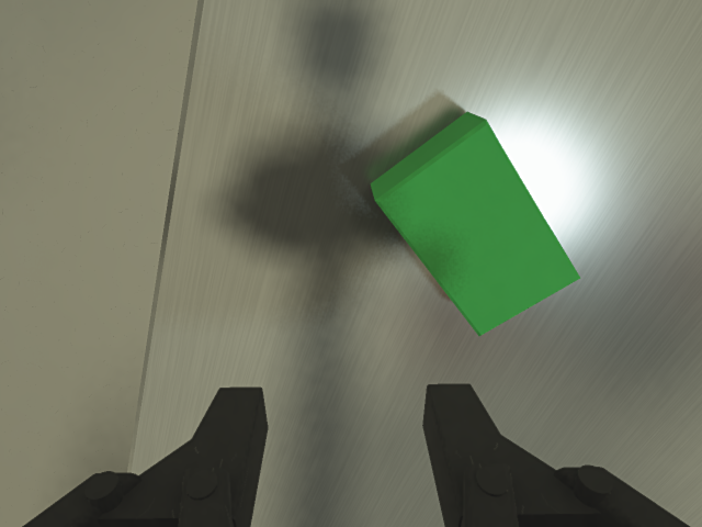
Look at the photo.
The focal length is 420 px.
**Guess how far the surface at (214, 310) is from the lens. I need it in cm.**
The surface at (214, 310) sits about 12.9 centimetres away.

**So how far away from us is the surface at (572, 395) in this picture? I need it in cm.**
14.9 centimetres or so.

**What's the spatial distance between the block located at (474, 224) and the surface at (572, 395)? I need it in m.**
Estimated: 0.086 metres.

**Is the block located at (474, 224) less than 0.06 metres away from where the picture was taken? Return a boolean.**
False

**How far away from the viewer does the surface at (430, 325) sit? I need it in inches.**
It's about 5.3 inches away.

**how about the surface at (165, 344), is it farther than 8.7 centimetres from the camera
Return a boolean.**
True

